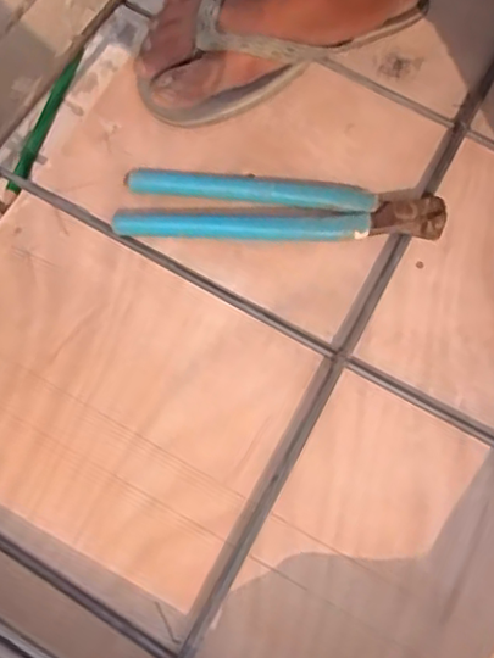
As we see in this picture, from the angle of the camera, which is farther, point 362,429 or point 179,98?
point 179,98

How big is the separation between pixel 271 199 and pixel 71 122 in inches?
8.93

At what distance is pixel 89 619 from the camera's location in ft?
1.424

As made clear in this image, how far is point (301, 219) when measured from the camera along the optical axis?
0.488m

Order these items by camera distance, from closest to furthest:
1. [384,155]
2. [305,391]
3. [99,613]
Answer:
[99,613] < [305,391] < [384,155]

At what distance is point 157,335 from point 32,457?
10.5cm

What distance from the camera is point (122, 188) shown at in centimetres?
51.5

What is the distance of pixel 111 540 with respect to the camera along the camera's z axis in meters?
0.447

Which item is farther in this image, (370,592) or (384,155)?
(384,155)

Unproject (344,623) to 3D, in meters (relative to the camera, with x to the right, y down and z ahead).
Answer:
(0.056, 0.166, 0.440)

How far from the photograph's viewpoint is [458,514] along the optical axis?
1.510 ft

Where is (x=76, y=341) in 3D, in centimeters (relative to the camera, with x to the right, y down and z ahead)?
(-10.9, 0.7, 48.2)

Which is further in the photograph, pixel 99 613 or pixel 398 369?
pixel 398 369

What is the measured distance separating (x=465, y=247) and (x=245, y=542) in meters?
0.249

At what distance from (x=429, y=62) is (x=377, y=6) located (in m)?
0.073

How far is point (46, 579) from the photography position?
1.448ft

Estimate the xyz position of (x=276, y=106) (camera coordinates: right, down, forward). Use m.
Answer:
(0.022, -0.168, 0.545)

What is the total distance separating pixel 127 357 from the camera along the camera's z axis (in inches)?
18.93

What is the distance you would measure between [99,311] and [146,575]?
0.164 meters

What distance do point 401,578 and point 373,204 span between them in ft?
0.767

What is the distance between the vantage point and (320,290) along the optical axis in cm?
50.0

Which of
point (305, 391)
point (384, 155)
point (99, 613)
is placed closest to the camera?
point (99, 613)

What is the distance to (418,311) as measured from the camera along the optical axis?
50.3 cm
